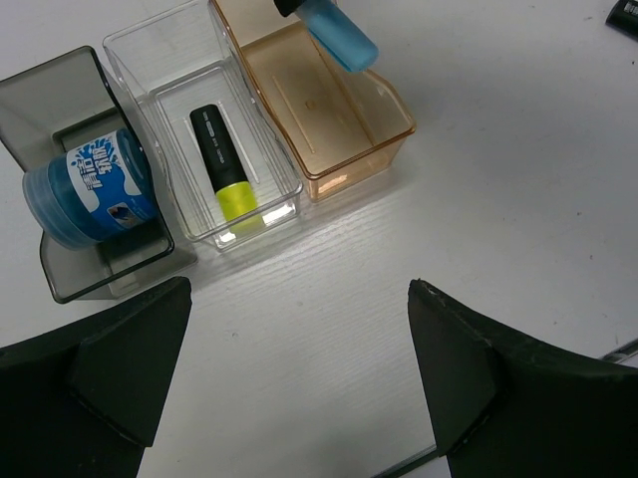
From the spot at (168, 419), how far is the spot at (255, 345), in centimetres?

8.3

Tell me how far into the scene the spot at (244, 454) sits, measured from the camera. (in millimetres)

281

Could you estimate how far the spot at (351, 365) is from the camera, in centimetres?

29.0

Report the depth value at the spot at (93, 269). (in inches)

11.3

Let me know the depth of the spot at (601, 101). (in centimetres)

32.3

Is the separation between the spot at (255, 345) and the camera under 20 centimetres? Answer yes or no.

No.

